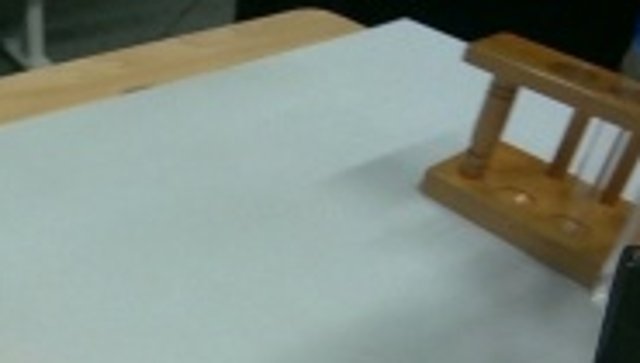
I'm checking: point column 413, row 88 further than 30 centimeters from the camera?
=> Yes.
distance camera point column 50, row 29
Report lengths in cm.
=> 205 centimeters.
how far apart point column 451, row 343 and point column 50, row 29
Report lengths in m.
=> 1.97 meters.
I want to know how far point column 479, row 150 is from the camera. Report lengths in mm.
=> 419 millimeters.
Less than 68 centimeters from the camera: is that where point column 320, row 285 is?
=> Yes.
